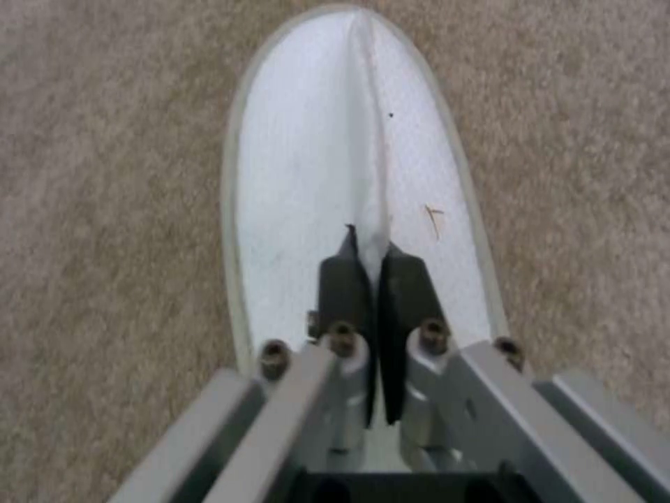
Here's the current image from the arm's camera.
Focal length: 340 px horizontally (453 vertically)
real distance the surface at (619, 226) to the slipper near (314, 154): 0.137 metres
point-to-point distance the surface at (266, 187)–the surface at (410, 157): 0.071 metres
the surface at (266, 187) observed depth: 0.171 metres
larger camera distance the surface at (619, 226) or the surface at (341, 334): The surface at (619, 226)
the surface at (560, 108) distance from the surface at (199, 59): 0.211 metres
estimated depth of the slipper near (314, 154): 0.171 metres
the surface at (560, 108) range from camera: 0.169 metres
